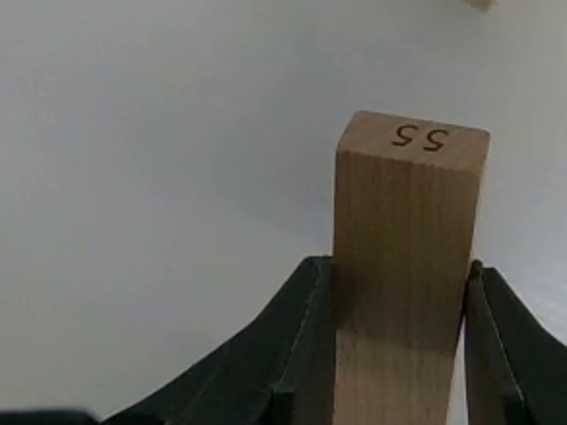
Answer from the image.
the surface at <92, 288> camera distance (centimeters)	36
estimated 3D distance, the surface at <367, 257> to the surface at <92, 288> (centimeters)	25
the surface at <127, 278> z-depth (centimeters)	36
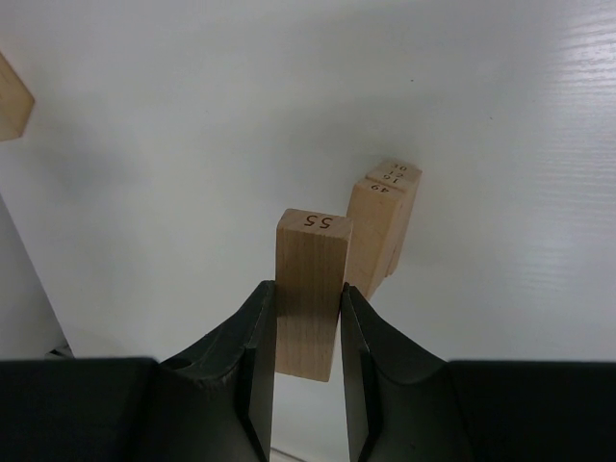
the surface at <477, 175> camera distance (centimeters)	23
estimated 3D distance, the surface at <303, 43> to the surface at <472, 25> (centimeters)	10
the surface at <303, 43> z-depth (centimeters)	25
